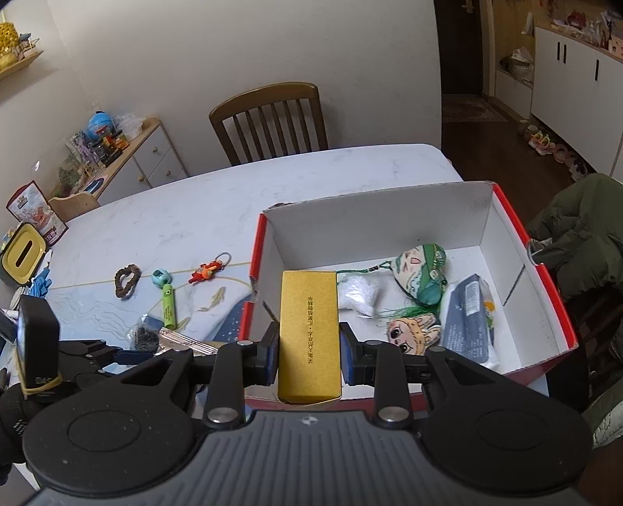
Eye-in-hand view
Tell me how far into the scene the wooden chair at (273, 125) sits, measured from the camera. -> 44.9 inches.
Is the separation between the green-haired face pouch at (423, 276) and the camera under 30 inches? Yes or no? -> Yes.
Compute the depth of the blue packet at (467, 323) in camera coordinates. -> 9.7 inches.
